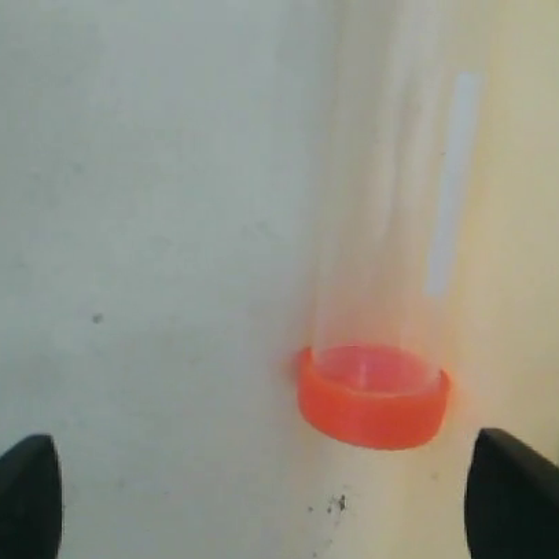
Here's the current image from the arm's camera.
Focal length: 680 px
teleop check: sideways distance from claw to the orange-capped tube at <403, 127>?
Just about 3.1 centimetres right.
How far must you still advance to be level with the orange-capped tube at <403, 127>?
5.5 centimetres.
